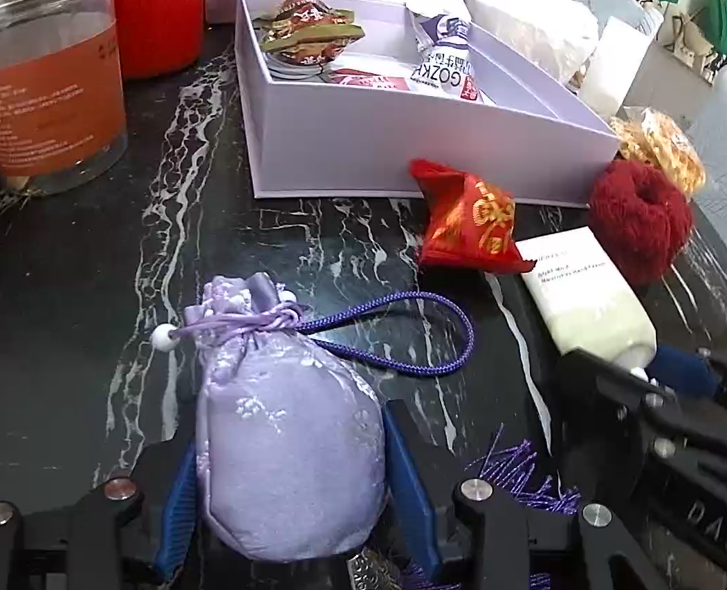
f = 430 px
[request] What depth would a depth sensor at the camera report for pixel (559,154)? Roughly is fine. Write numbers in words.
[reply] two hundred twenty millimetres
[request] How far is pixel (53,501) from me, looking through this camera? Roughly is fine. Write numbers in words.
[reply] eighty-nine millimetres
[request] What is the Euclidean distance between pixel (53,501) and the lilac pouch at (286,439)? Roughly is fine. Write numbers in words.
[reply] seventy-nine millimetres
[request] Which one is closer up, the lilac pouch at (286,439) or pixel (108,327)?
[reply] the lilac pouch at (286,439)
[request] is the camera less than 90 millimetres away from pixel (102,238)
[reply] no
